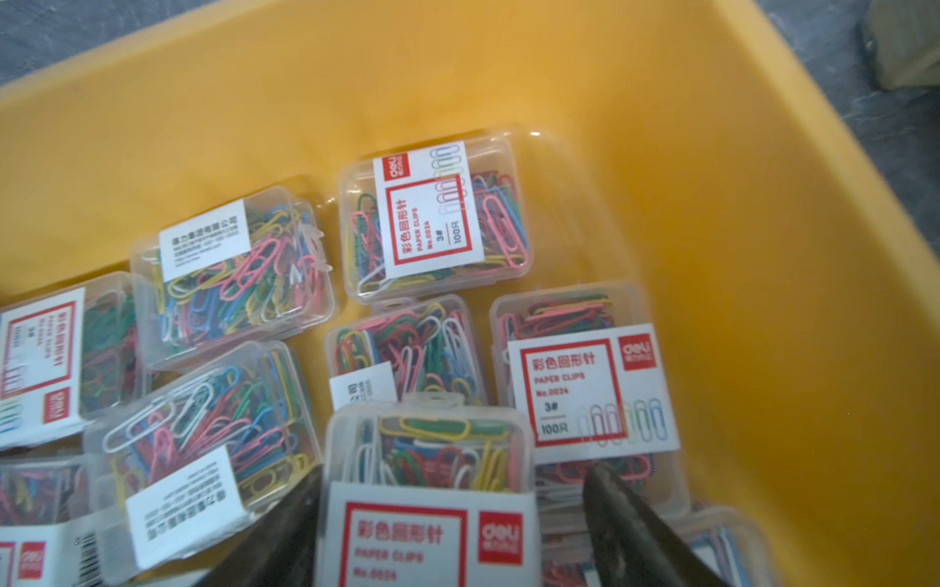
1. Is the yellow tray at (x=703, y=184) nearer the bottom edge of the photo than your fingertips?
No.
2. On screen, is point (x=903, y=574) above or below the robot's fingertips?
Point (x=903, y=574) appears below the robot's fingertips in the photo.
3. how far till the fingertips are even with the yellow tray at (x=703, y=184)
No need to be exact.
32 millimeters from the fingertips.
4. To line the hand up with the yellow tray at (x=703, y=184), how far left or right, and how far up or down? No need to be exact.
67 millimeters to the right and 72 millimeters up in the gripper frame.
